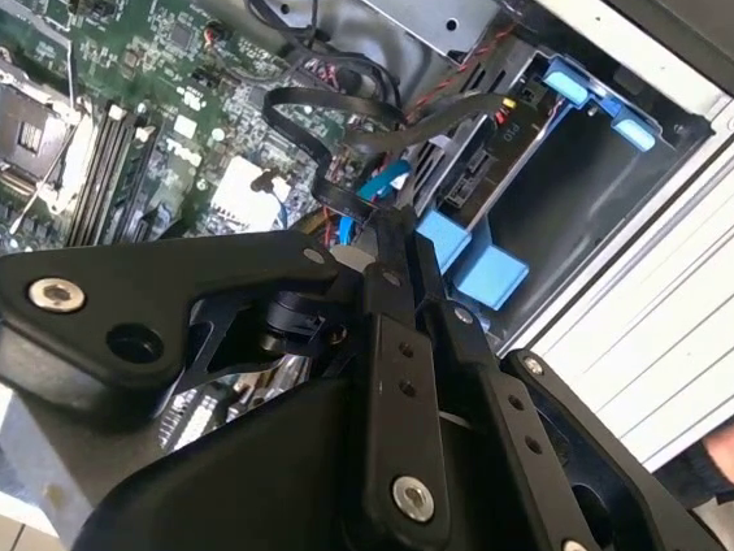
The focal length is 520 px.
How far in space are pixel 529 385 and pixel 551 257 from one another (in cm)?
14.6

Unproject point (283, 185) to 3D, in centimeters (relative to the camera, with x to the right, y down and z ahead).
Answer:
(-5.8, -6.3, 36.2)

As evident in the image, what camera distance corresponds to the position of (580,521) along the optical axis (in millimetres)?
73

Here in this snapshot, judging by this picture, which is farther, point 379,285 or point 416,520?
point 379,285

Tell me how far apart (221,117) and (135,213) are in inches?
4.09

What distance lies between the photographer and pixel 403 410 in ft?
0.261

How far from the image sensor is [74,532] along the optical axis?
0.208 feet

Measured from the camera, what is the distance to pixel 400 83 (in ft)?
1.083

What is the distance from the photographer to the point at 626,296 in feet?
1.274

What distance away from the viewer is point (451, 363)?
109mm

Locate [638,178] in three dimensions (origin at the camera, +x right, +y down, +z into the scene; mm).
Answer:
(112, -40, 207)

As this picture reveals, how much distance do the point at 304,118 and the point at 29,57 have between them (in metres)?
0.191

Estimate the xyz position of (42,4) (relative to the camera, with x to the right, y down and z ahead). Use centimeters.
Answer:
(-20.8, -17.4, 32.8)

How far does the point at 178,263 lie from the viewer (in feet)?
0.290

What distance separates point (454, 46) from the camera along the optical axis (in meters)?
0.235

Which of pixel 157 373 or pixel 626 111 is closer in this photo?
pixel 157 373

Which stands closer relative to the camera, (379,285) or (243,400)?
(379,285)

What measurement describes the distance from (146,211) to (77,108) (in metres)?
0.082

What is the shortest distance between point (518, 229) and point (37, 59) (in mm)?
335

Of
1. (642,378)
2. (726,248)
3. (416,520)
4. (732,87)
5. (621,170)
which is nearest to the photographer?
(416,520)

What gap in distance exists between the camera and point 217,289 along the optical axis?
0.291 feet

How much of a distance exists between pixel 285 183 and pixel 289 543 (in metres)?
0.319

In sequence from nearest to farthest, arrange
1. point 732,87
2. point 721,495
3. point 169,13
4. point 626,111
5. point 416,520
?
point 416,520 → point 732,87 → point 626,111 → point 169,13 → point 721,495
